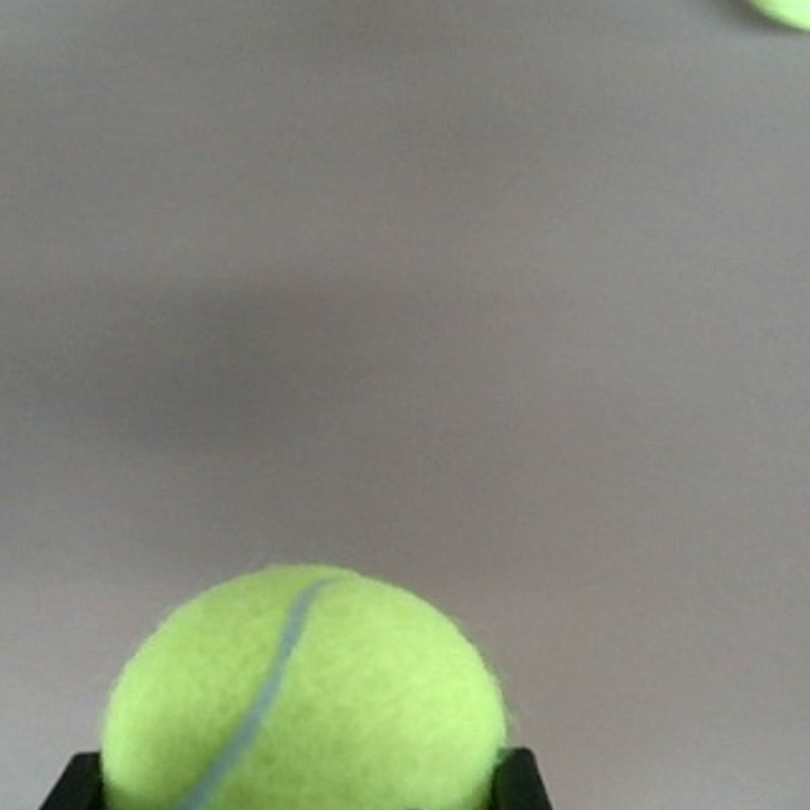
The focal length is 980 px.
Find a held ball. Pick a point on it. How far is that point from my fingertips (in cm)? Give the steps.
Where the fingertips would meet: at (302, 791), depth: about 16.4 cm
Held ball: at (304, 791), depth: about 12.3 cm
Forward = object depth - fingertip depth = 12.3 - 16.4 = -4.1 cm
Right of the fingertips: about 0.3 cm
Down from the fingertips: about -1.5 cm
Total distance = sqrt(forward^2 + right^2 + down^2) = sqrt((-4.1)^2 + 0.3^2 + (-1.5)^2) = 4.4 cm
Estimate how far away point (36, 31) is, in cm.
35.9
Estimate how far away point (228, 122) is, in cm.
36.1
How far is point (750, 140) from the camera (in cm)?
33.0
